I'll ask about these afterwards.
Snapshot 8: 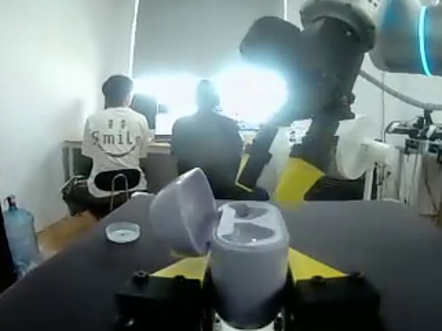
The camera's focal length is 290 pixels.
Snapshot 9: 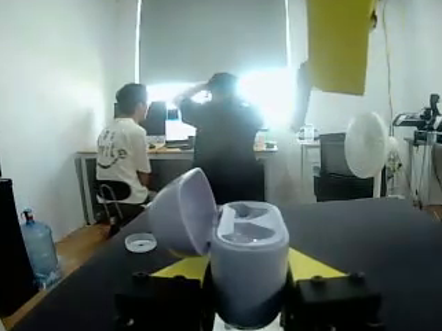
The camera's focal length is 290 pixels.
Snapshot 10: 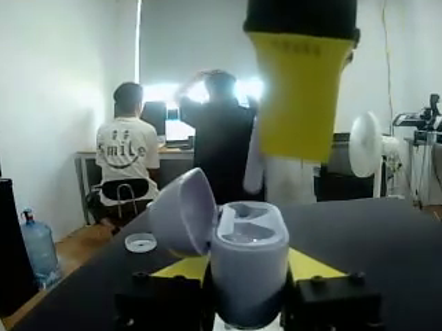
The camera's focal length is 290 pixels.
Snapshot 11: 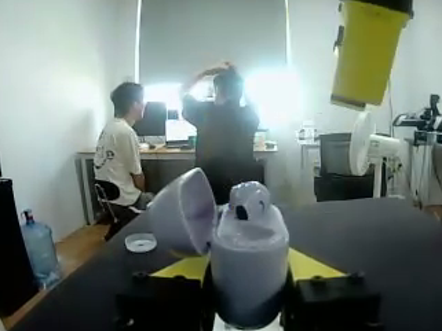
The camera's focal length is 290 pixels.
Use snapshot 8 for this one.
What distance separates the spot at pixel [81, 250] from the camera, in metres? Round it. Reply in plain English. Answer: It's 0.4 m away.
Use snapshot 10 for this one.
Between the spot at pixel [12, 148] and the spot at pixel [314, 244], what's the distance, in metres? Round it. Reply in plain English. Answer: Around 2.0 m.
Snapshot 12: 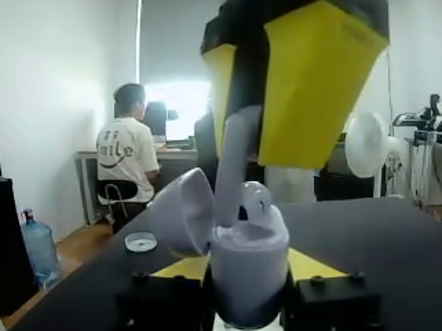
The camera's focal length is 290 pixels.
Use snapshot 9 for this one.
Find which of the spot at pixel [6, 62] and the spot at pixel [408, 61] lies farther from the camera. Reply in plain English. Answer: The spot at pixel [408, 61] is the farther one.
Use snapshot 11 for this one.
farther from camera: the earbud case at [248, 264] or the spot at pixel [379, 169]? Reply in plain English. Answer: The farther one is the spot at pixel [379, 169].
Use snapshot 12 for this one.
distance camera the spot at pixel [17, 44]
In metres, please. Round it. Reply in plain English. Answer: It's roughly 1.6 m from the lens.
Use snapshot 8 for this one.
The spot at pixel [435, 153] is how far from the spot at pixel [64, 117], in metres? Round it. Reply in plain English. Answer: Estimated: 3.0 m.
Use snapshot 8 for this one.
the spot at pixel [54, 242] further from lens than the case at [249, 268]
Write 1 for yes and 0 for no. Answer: 1
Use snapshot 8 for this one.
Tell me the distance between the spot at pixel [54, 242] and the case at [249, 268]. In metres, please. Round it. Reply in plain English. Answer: It's about 2.2 m.
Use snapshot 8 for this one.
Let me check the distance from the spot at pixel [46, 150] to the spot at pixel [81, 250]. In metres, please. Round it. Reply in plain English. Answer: About 2.1 m.
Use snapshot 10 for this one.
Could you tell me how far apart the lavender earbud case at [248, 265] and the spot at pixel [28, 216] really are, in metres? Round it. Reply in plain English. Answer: My estimate is 1.8 m.
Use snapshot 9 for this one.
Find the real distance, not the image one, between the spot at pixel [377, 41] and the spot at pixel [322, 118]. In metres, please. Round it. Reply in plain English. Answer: About 1.1 m.
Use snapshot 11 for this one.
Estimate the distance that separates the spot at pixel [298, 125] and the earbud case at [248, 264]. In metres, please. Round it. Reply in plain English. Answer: Somewhere around 2.6 m.
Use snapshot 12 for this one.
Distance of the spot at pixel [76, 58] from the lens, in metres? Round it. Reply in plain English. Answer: 2.3 m or so.
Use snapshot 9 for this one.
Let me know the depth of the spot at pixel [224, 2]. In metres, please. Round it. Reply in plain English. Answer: 2.6 m or so.
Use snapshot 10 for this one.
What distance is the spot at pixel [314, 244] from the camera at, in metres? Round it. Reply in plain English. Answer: 0.5 m, roughly.
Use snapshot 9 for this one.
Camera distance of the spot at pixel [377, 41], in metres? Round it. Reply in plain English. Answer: It's roughly 2.5 m from the lens.
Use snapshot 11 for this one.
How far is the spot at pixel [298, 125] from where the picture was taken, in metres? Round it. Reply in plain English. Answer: About 2.5 m.
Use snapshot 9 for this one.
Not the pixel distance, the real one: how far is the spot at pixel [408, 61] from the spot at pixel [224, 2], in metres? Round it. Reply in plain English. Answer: Looks like 2.0 m.
